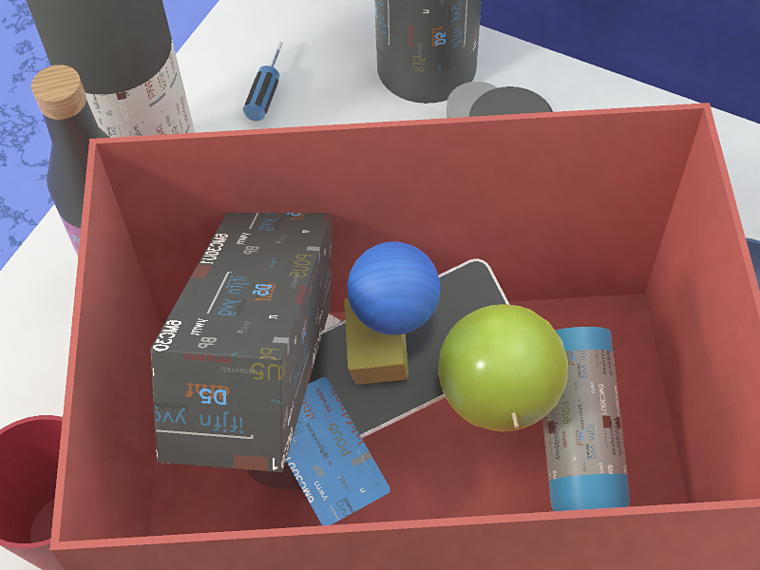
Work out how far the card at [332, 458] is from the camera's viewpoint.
29.3 in

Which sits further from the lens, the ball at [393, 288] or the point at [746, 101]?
The point at [746, 101]

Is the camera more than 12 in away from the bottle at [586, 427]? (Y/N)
Y

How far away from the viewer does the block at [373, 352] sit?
28.9 in

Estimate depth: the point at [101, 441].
26.9 in

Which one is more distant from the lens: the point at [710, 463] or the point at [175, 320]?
The point at [710, 463]

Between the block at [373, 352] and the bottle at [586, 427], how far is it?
5.6 in

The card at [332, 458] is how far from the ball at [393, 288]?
5.0 in

